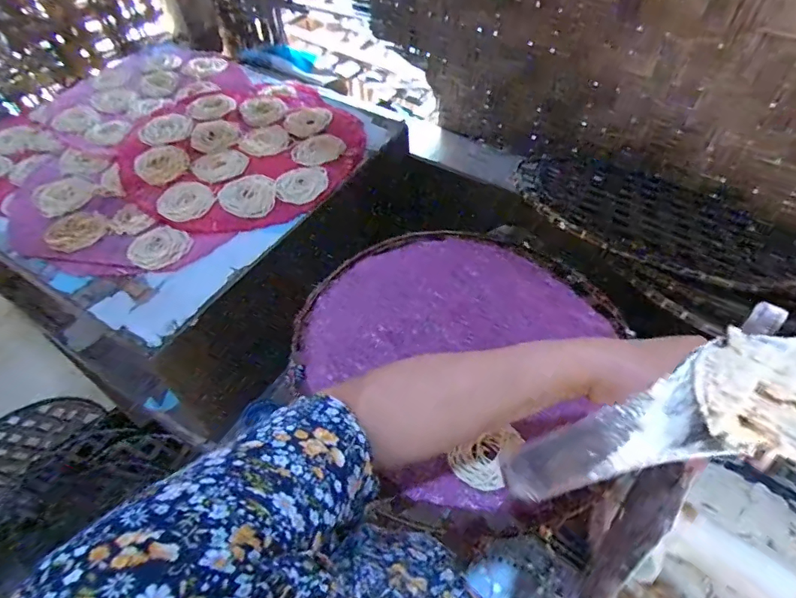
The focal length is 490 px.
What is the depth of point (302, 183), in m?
0.697
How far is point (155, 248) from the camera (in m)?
0.629
